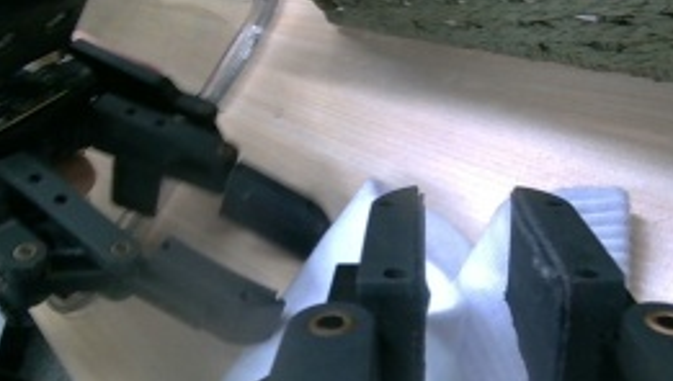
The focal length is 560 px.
How far back from the lens is pixel 24,204? Measure in metres. Number only.
=> 0.170
depth check: pixel 81,315 beyond pixel 217,173? Return a boolean.
=> true
Can you tell how much farther the camera is from pixel 493,359 than from pixel 584,271? Measure in metres. Number only.
=> 0.040
How far is pixel 104,111 away from pixel 493,359? Measure in metres. Number only.
=> 0.155
